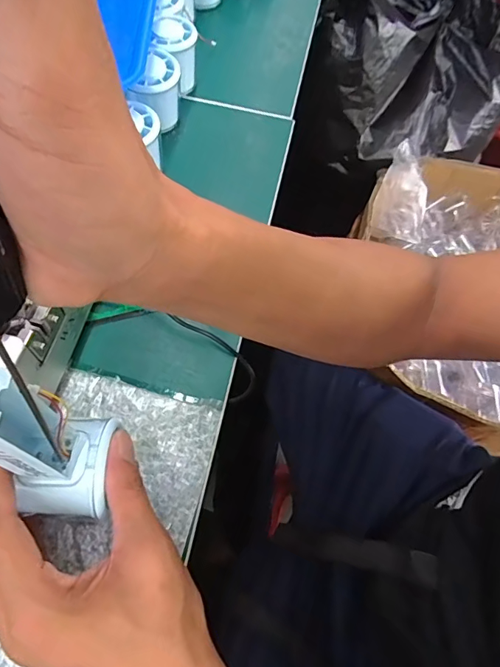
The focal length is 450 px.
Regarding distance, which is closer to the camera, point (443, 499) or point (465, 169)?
point (443, 499)

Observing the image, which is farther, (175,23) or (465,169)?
(465,169)

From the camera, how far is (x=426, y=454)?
0.480 meters

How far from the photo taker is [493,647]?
31.7cm

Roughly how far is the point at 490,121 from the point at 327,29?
35.6 centimetres

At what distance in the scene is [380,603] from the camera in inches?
15.85

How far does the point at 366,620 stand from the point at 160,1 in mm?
614

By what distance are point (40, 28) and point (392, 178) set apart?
2.386 feet

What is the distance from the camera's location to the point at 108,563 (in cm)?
23.3

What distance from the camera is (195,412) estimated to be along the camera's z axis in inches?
12.90

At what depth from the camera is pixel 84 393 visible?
325 millimetres

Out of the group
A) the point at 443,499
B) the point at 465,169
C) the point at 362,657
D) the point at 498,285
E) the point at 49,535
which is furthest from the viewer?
the point at 465,169

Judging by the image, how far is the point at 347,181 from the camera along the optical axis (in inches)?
30.11

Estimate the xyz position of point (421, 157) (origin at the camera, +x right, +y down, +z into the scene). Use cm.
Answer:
(28.8, -29.7, 74.3)

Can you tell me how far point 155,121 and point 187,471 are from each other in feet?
0.929

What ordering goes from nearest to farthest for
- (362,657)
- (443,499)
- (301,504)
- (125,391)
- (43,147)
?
1. (43,147)
2. (125,391)
3. (362,657)
4. (443,499)
5. (301,504)

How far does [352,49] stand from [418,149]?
8.91 inches

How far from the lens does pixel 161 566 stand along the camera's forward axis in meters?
0.234

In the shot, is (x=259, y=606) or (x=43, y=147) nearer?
(x=43, y=147)

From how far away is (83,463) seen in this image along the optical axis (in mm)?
255

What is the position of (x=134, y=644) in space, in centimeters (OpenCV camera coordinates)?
(-5.3, 14.1, 21.7)

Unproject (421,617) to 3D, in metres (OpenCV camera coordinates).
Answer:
(0.132, 0.219, 0.373)

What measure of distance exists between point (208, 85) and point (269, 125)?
0.260 feet
